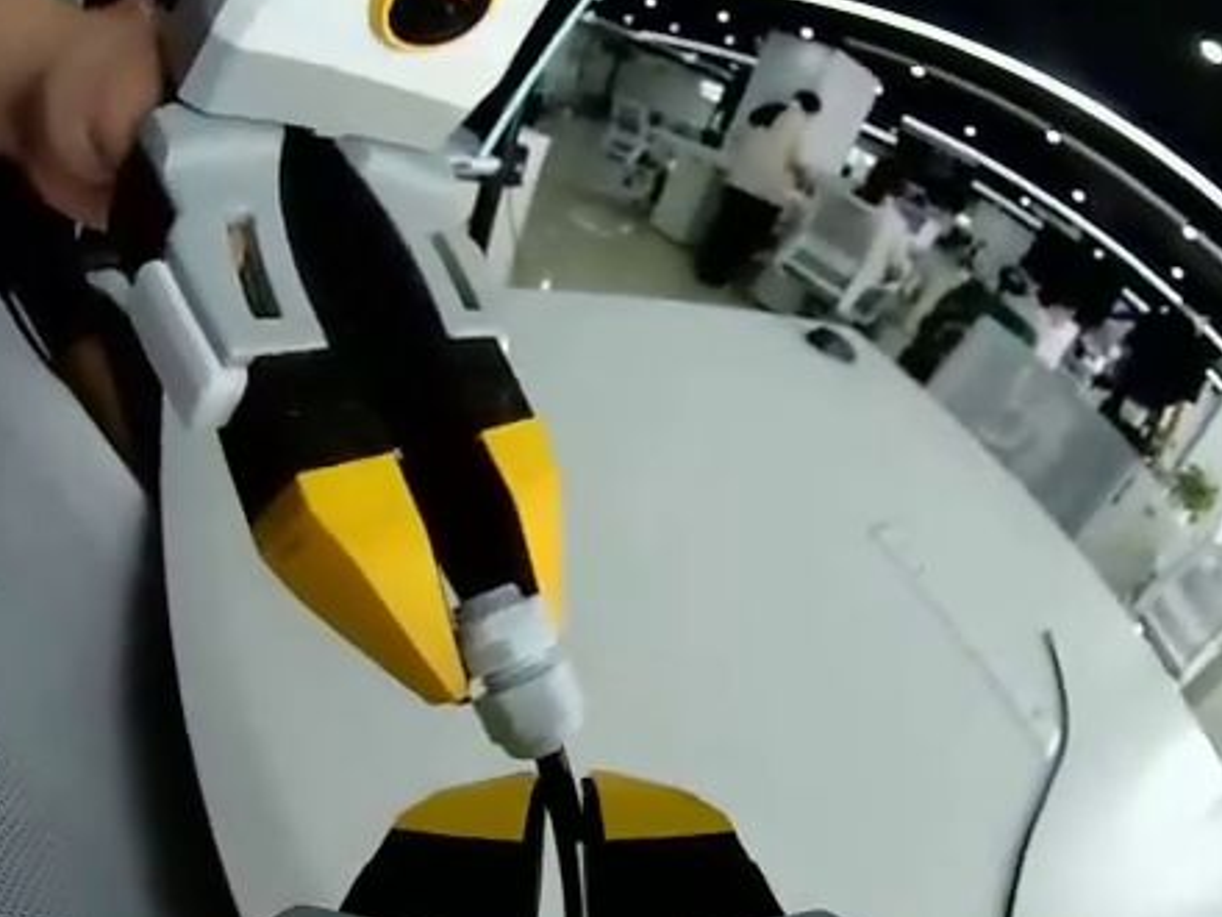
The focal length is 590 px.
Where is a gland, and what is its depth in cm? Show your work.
Location: (523, 659)
Opposite edges: (473, 690), (564, 656)
Span in the image = √((564 − 473)² + (690 − 656)²) = 97 px
Physical span ≈ 1.8 cm
Depth = focal length × physical span ÷ span in the image = 590 × 1.8 ÷ 97 = 10.9 cm
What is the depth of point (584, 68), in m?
4.499
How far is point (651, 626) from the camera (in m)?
0.356
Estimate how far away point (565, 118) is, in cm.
468.1
